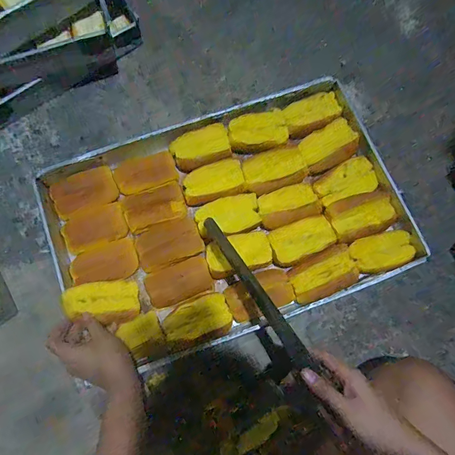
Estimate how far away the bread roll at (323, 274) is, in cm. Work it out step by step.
Edge pixels: (293, 290), (353, 261)
Physical size ≈ 12.1 cm
Apparent size = √((353 - 293)² + (290 - 261)²) = 67 px
Focal length ≈ 350 px
Depth = focal length · physical size / apparent size = 350 · 12.1 / 67 = 63.2 cm
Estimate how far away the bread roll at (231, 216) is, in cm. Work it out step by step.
Edge pixels: (194, 219), (258, 207)
Physical size ≈ 12.1 cm
Apparent size = √((258 - 194)² + (219 - 207)²) = 65 px
Depth = focal length · physical size / apparent size = 350 · 12.1 / 65 = 65.2 cm
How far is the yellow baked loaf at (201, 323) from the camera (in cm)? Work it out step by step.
Edge pixels: (163, 331), (229, 309)
Physical size ≈ 12.2 cm
Apparent size = √((229 - 163)² + (331 - 309)²) = 70 px
Depth = focal length · physical size / apparent size = 350 · 12.2 / 70 = 61.0 cm
